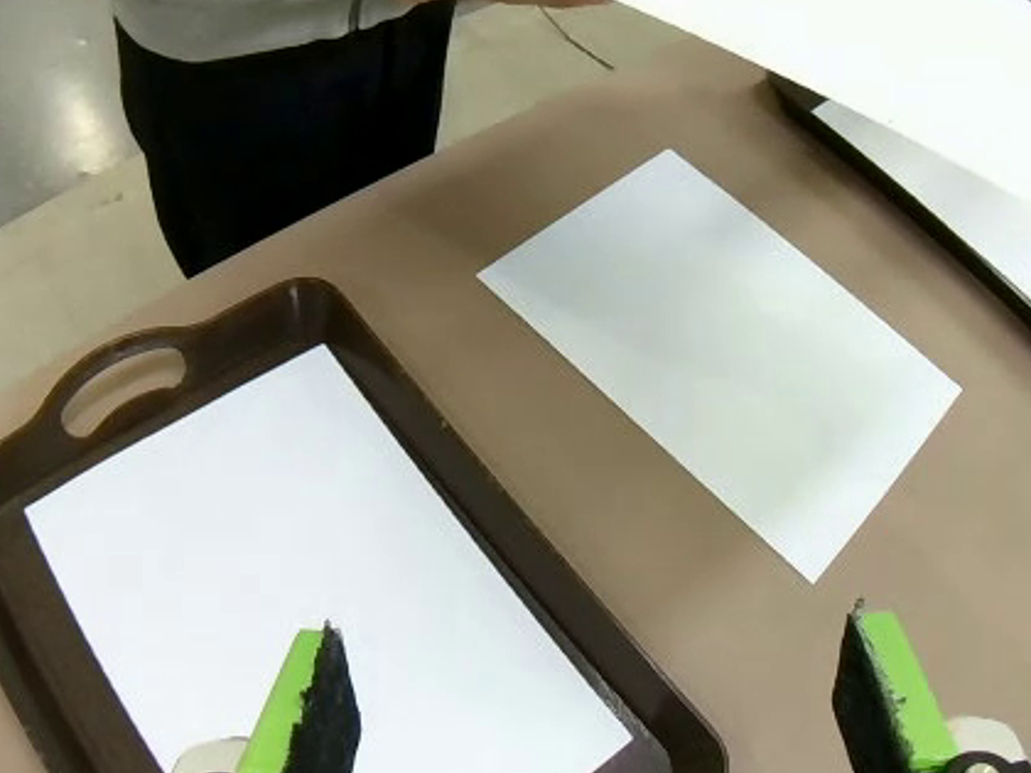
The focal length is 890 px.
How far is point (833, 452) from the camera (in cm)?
56.6
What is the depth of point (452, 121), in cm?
198.0
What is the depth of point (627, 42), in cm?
226.8
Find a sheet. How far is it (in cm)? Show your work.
Position in the image: (703, 322)
Endpoints: (580, 206), (888, 488)
Size in pixels = sqrt((888 - 580)**2 + (488 - 206)**2) = 418 px
Real size ~ 29.5 cm
Depth = focal length * real size / size in pixels = 890 * 29.5 / 418 = 62.8 cm
